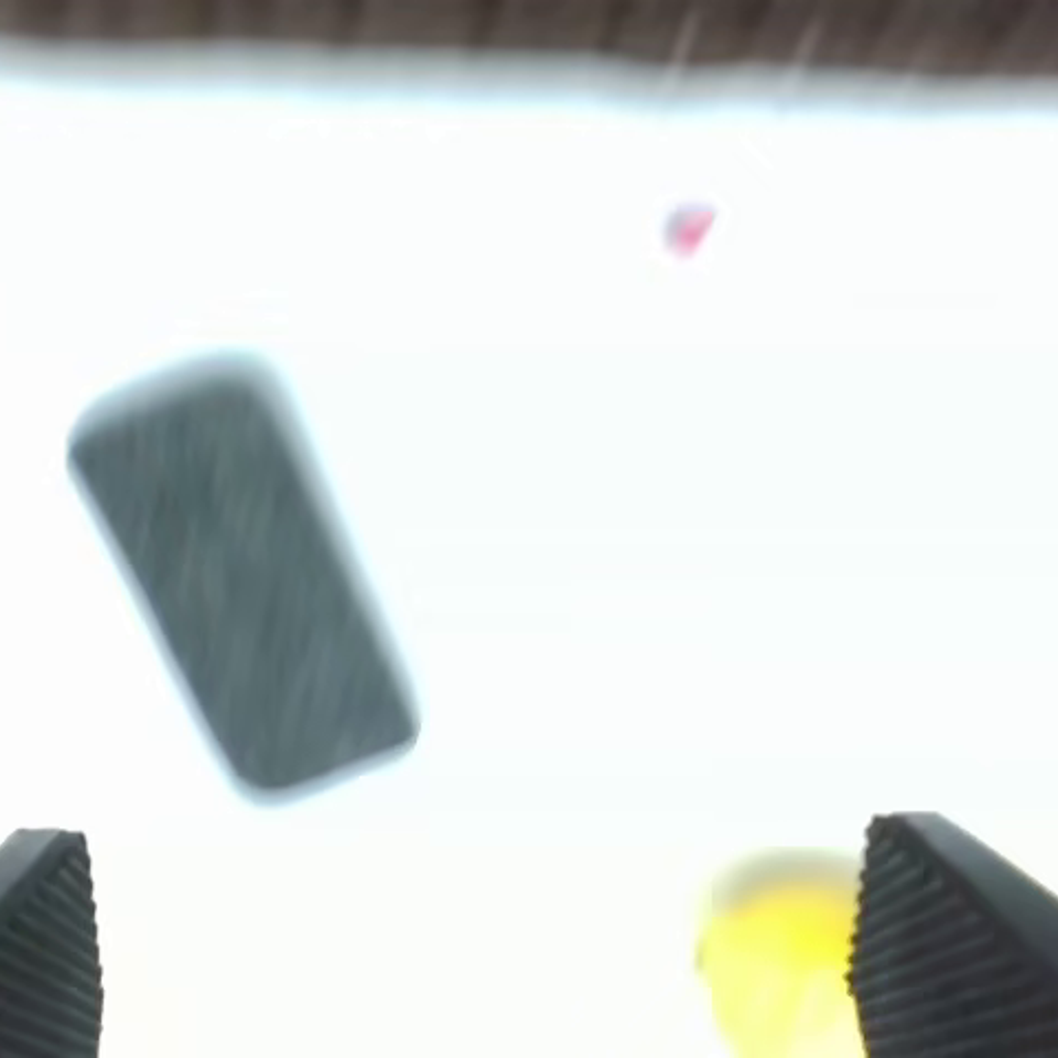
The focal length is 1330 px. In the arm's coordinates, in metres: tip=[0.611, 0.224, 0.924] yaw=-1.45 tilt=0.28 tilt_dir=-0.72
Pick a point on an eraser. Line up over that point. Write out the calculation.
Eraser: at (243, 574)
Where the gripper would land: (282, 491)
Offset right in the image: about -0.009 m
Offset up in the image: about -0.019 m
Image right, in the arm's axes = (cos(yaw), sin(yaw)) = (cos(-1.45), sin(-1.45)) = (0.121, -0.993)
Image up, in the arm's axes = (-sin(yaw), cos(yaw)) = (0.993, 0.121)
Move = offset right * image right + offset up * image up = -0.009 * (0.121, -0.993) + (-0.019) * (0.993, 0.121) = (-0.020, 0.007) m
Goal = tip + move = (0.611, 0.224) + (-0.020, 0.007) = (0.591, 0.231) m
Distance to move = sqrt((-0.020)^2 + 0.007^2) = 0.021 m
Lined up already (within 0.02 m)? 0.021 >= 0.02, so no
